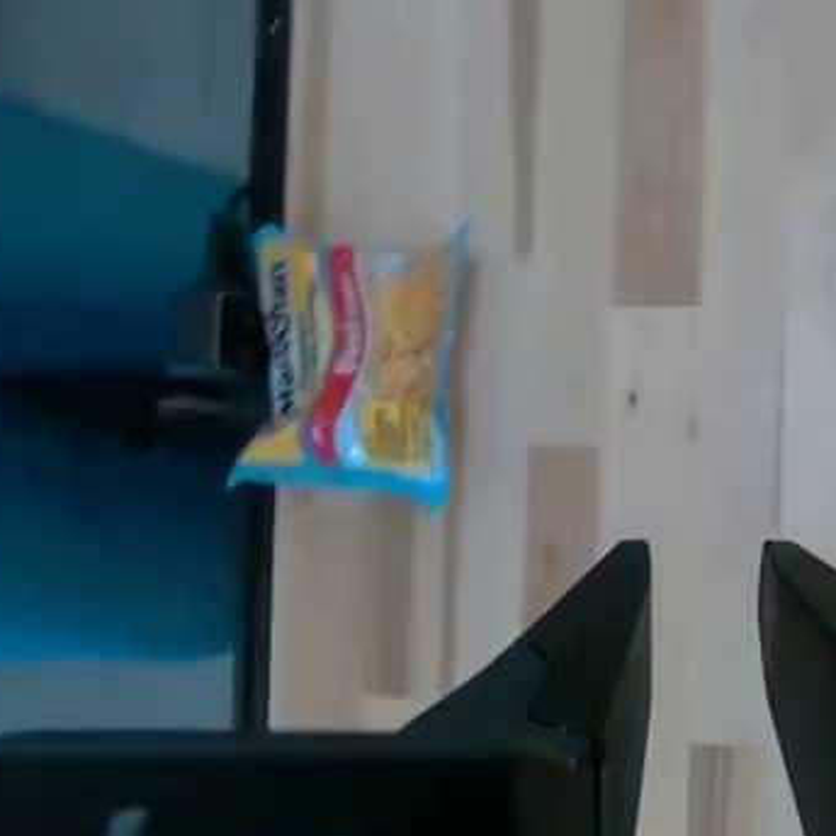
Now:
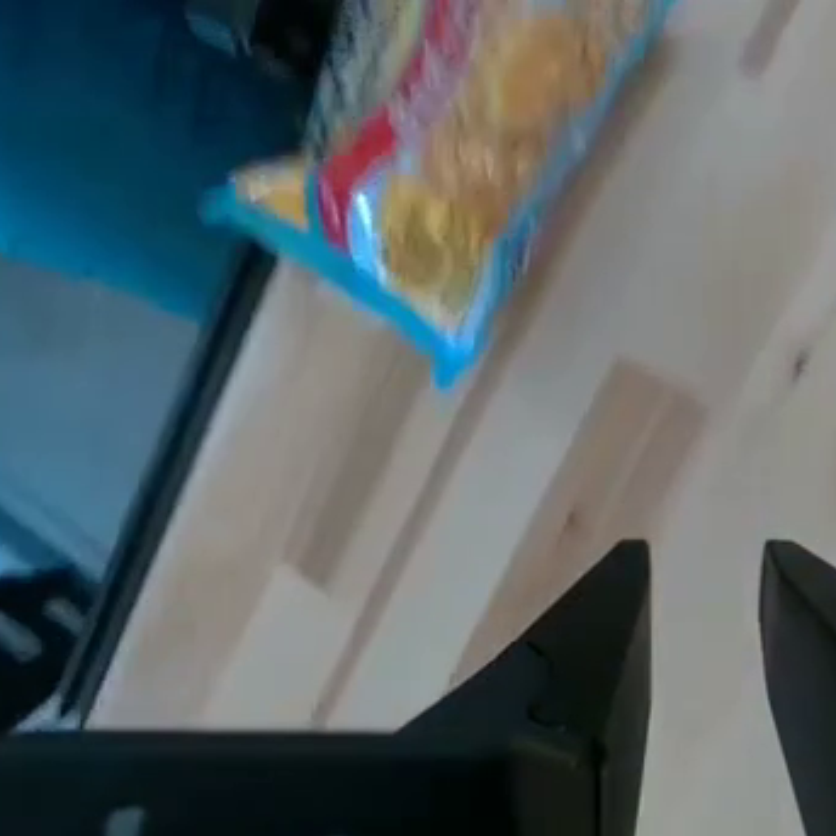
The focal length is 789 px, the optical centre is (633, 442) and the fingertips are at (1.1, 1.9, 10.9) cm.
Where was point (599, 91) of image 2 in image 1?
[449, 305]
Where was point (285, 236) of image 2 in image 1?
[287, 472]
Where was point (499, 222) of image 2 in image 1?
[427, 398]
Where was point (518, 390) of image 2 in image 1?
[479, 493]
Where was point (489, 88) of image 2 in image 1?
[390, 330]
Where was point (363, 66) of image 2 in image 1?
[300, 355]
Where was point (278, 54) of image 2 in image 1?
[238, 369]
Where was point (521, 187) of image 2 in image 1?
[431, 374]
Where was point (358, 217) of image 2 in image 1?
[342, 434]
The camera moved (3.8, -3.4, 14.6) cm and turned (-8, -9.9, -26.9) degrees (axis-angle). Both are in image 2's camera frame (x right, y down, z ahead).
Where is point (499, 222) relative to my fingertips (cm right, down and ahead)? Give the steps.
In image 1: (427, 398)
Lens distortion: small
Without the rotation = (427, 398) rotated by (8, 9.9, 26.9) degrees = (627, 235)
Parallax in x = 627 - 499 = 128 px
Pixels from centre = 627 - 633 = -6 px
Depth = (focal length · move right - pixels from centre · move ahead) / parallax = (789 · 3.8 - (-6) · 14.6) / 128 = (2998.2 - (-87.6)) / 128 = 3085.8 / 128 = 24.1 cm
Right of the camera = (x - centre x) · depth / focal length = (499 - 633) · 24.1 / 789 = -4.1 cm
Down from the camera = (y - centre y) · depth / focal length = (222 - 442) · 24.1 / 789 = -6.7 cm
Offset = (right, down, depth) - fingertips = (-4.1, -6.7, 24.1) - (1.1, 1.9, 10.9) = (-5.2, -8.6, 13.2) cm
Is that point where the fingertips would close? no
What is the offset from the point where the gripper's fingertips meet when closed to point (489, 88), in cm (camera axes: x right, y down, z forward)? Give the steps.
In image 1: (390, 330)
Lens distortion: small
Without the rotation = (390, 330) rotated by (8, 9.9, 26.9) degrees = (624, 155)
Parallax in x = 624 - 489 = 135 px
Pixels from centre = 624 - 633 = -9 px
Depth = (focal length · move right - pixels from centre · move ahead) / parallax = (789 · 3.8 - (-9) · 14.6) / 135 = (2998.2 - (-131.4)) / 135 = 3129.6 / 135 = 23.2 cm
Right of the camera = (x - centre x) · depth / focal length = (489 - 633) · 23.2 / 789 = -4.2 cm
Down from the camera = (y - centre y) · depth / focal length = (88 - 442) · 23.2 / 789 = -10.4 cm
Offset = (right, down, depth) - fingertips = (-4.2, -10.4, 23.2) - (1.1, 1.9, 10.9) = (-5.3, -12.3, 12.3) cm
Is that point where the fingertips would close? no
